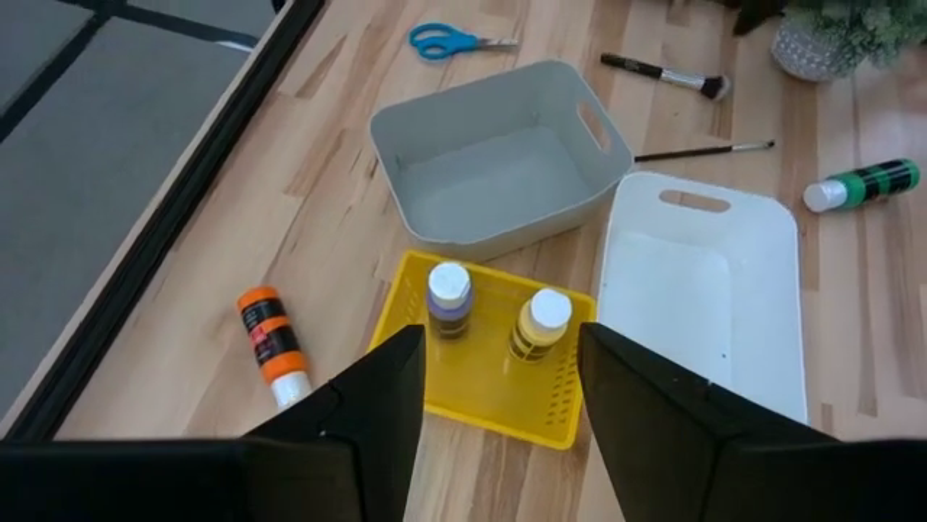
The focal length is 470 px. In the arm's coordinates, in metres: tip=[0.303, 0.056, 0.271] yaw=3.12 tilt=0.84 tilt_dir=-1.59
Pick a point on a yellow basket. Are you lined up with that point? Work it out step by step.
Yellow basket: at (516, 398)
Spot straight below the gripper: (486, 463)
Gap right in the picture ≈ 0.025 m
Gap up in the picture ≈ 0.049 m
Picture right, in the arm's axes = (cos(yaw), sin(yaw)) = (cos(3.12), sin(3.12)) = (-1.000, 0.022)
Picture up, in the arm's axes = (-sin(yaw), cos(yaw)) = (-0.022, -1.000)
Move = gap right × picture right + gap up × picture up = 0.025 × (-1.000, 0.022) + 0.049 × (-0.022, -1.000) = (-0.026, -0.048) m
Goal = tip + move = (0.303, 0.056) + (-0.026, -0.048) = (0.277, 0.008) m
Distance to move = √((-0.026)² + (-0.048)²) = 0.055 m
Lined up (within 0.02 m)? 0.055 ≥ 0.02, so no
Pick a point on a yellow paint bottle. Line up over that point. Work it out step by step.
Yellow paint bottle: at (542, 324)
Spot straight below the gripper: (486, 463)
Gap right in the picture ≈ 0.035 m
Gap up in the picture ≈ 0.074 m
Picture right, in the arm's axes = (cos(yaw), sin(yaw)) = (cos(3.12), sin(3.12)) = (-1.000, 0.022)
Picture up, in the arm's axes = (-sin(yaw), cos(yaw)) = (-0.022, -1.000)
Move = gap right × picture right + gap up × picture up = 0.035 × (-1.000, 0.022) + 0.074 × (-0.022, -1.000) = (-0.037, -0.073) m
Goal = tip + move = (0.303, 0.056) + (-0.037, -0.073) = (0.266, -0.017) m
Distance to move = √((-0.037)² + (-0.073)²) = 0.082 m
Already lined up (within 0.02 m)? 0.082 ≥ 0.02, so no
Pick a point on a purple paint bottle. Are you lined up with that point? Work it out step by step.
Purple paint bottle: at (449, 297)
Spot straight below the gripper: (486, 463)
Gap right in the picture ≈ -0.024 m
Gap up in the picture ≈ 0.092 m
Picture right, in the arm's axes = (cos(yaw), sin(yaw)) = (cos(3.12), sin(3.12)) = (-1.000, 0.022)
Picture up, in the arm's axes = (-sin(yaw), cos(yaw)) = (-0.022, -1.000)
Move = gap right × picture right + gap up × picture up = -0.024 × (-1.000, 0.022) + 0.092 × (-0.022, -1.000) = (0.022, -0.093) m
Goal = tip + move = (0.303, 0.056) + (0.022, -0.093) = (0.325, -0.037) m
Distance to move = √(0.022² + (-0.093)²) = 0.096 m
Lined up (within 0.02 m)? 0.096 ≥ 0.02, so no
